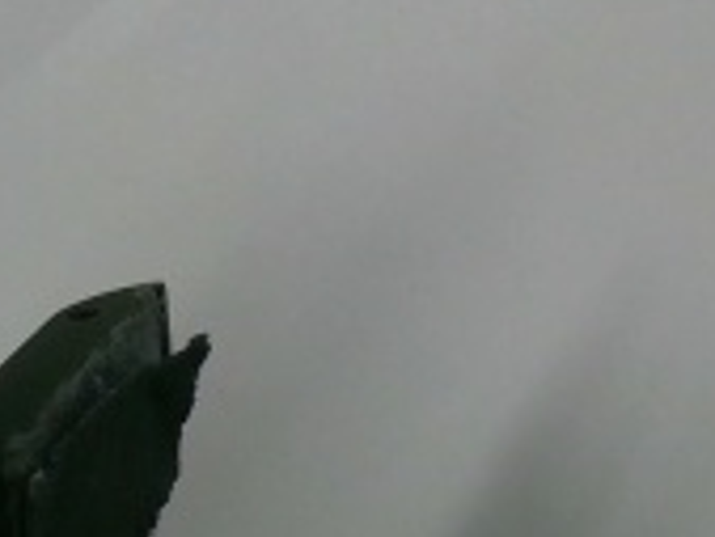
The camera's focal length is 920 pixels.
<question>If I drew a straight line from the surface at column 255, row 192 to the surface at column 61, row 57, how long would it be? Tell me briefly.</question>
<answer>Approximately 63mm.</answer>
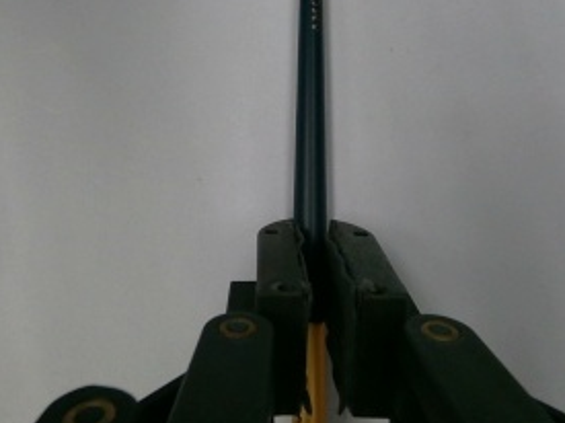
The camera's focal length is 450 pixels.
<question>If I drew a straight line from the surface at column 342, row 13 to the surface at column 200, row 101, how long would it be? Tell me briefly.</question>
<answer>Approximately 45mm.</answer>
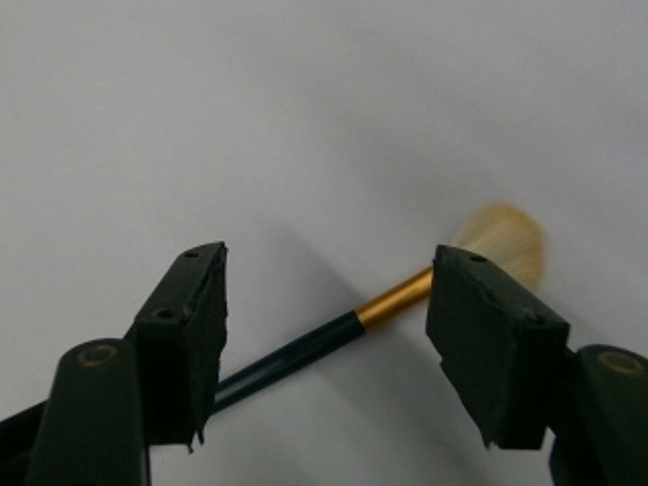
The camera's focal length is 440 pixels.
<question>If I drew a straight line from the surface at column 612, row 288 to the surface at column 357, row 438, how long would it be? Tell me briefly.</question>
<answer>Approximately 80mm.</answer>
